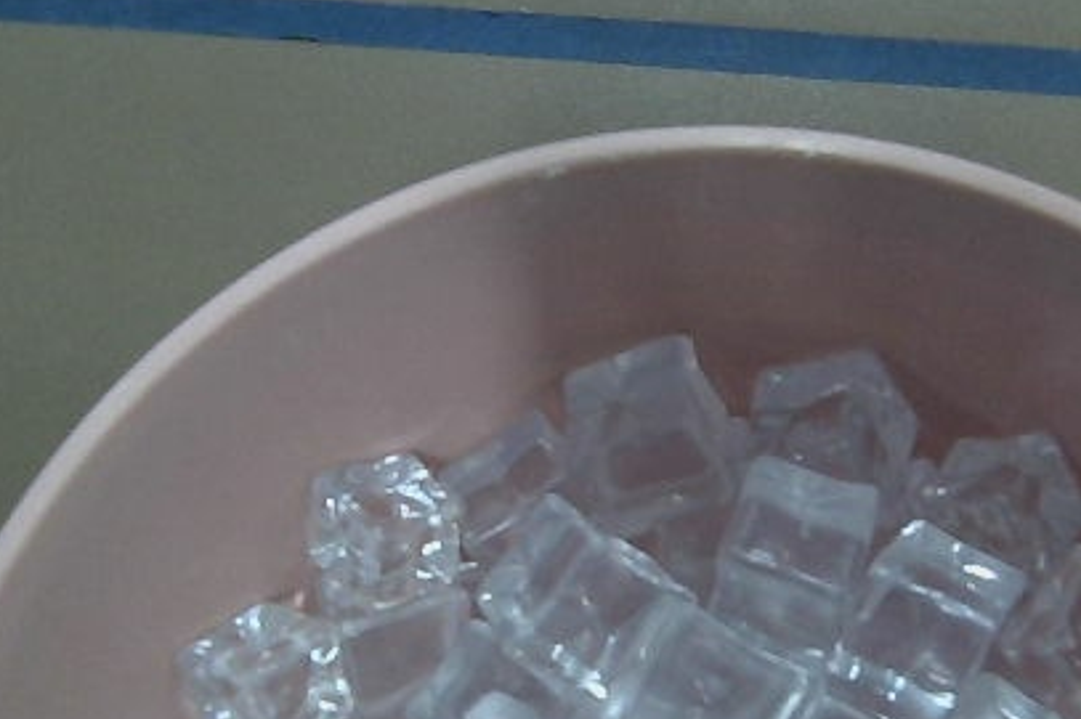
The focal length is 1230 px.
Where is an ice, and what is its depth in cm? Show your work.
Position in the image: (933, 606)
Endpoints: (874, 709), (965, 545)
Apparent size = sqrt((965 - 874)^2 + (709 - 545)^2) = 188 px
Actual size ≈ 3.0 cm
Distance from the camera = focal length * actual size / apparent size = 1230 * 3.0 / 188 = 19.6 cm
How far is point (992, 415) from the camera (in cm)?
19.4
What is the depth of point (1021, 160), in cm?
25.0
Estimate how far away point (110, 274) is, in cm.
26.1
